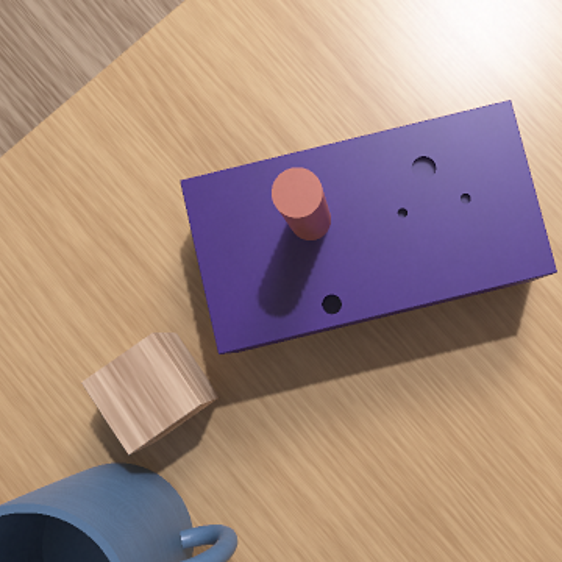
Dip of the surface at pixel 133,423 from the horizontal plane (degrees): 0 deg
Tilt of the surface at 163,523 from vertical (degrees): 1 deg
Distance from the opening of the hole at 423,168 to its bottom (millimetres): 4 millimeters
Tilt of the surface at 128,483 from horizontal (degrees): 88 deg
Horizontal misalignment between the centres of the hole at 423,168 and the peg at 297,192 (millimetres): 63 millimeters
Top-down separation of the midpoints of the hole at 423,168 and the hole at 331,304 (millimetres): 83 millimeters
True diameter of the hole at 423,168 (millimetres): 12 millimeters
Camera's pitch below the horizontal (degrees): 81 deg
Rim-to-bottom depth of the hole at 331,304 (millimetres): 15 millimeters
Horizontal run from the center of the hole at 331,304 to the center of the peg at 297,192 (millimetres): 44 millimeters
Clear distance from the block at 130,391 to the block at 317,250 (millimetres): 23 millimeters
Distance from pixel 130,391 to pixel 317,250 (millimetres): 120 millimeters
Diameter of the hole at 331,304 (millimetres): 10 millimeters
